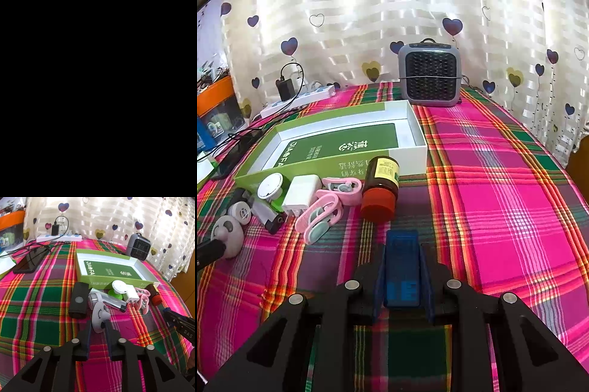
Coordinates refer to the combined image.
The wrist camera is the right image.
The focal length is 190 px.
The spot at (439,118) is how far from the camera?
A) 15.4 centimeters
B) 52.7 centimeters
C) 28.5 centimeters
C) 28.5 centimeters

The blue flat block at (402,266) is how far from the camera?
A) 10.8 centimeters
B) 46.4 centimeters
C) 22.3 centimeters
A) 10.8 centimeters

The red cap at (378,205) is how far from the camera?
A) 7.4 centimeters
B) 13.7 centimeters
B) 13.7 centimeters

